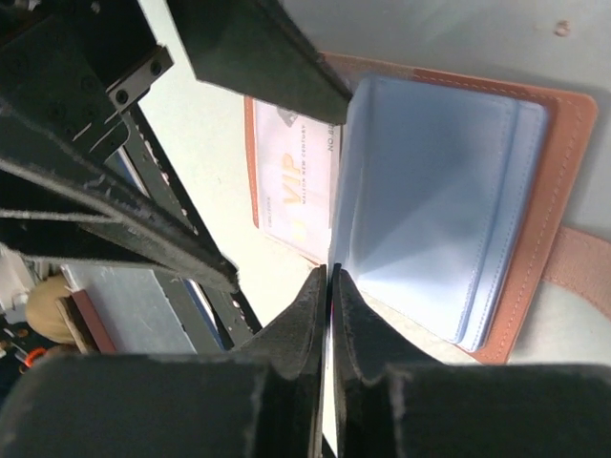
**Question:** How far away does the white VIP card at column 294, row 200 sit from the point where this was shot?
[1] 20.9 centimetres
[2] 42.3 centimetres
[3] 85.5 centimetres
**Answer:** 1

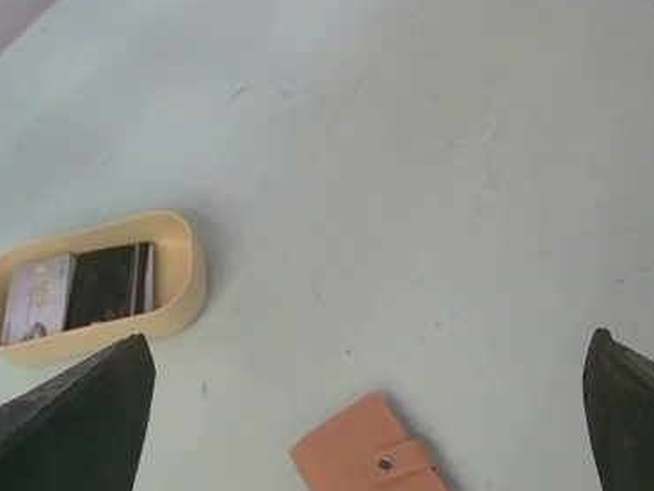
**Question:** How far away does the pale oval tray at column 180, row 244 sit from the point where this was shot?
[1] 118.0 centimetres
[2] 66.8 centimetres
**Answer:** 2

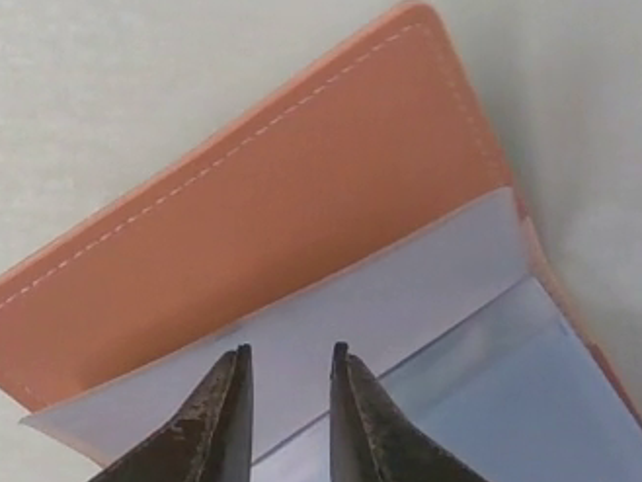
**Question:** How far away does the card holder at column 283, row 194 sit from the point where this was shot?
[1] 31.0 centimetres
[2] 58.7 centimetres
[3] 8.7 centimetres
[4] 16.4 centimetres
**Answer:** 4

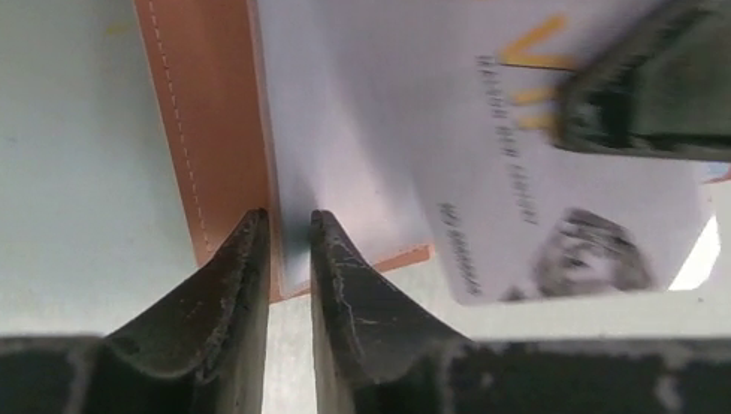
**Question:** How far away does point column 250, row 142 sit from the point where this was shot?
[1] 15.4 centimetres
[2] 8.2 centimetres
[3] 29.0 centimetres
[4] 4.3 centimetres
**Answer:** 1

